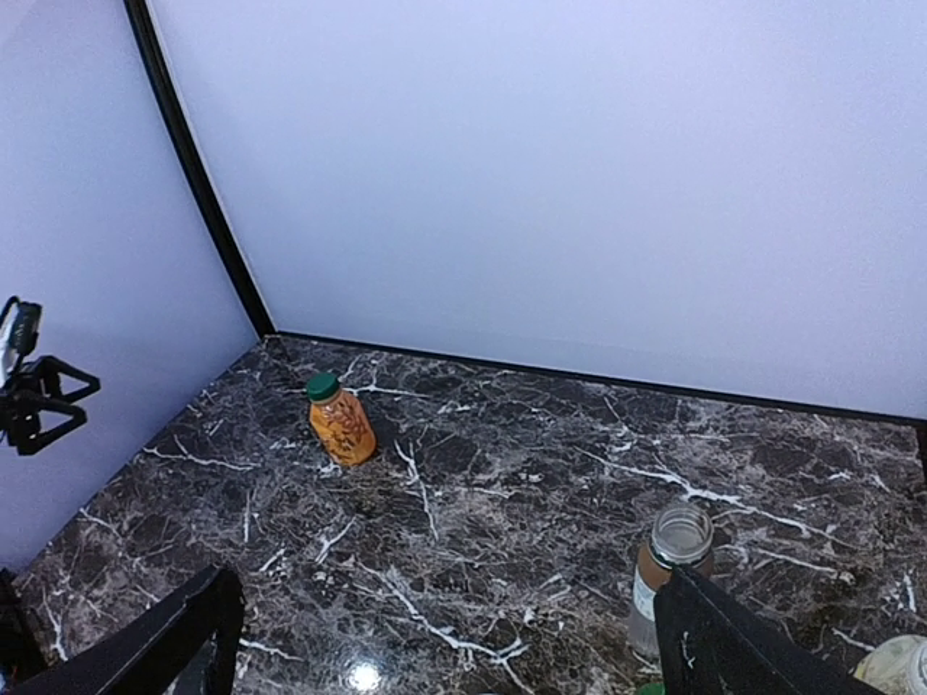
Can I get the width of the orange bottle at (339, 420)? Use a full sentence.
Measured across, the orange bottle at (339, 420) comes to 6.4 cm.
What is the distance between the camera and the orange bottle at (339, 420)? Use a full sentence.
The camera is separated from the orange bottle at (339, 420) by 56.9 cm.
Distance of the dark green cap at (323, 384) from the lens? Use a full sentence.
The picture puts the dark green cap at (323, 384) at a depth of 56.3 cm.
